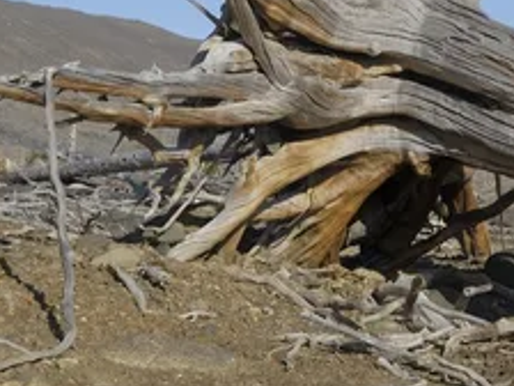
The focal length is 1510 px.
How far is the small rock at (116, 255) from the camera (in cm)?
693.0
